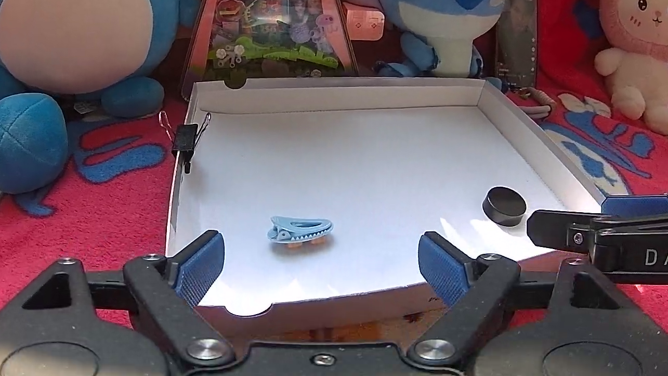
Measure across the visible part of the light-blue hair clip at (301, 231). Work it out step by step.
Actual size ≈ 3.5 cm
Opposite edges: (270, 229), (328, 233)
Size in pixels = √((328 - 270)² + (233 - 229)²) = 58 px
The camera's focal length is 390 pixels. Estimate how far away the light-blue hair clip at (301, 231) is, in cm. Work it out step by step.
Depth = focal length × actual size / size in pixels = 390 × 3.5 / 58 = 23.5 cm
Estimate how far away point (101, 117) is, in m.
0.329
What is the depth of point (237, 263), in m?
0.211
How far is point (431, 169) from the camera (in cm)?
30.5
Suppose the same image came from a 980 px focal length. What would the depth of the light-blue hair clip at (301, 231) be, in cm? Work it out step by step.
Depth = focal length × actual size / size in pixels = 980 × 3.5 / 58 = 59.1 cm
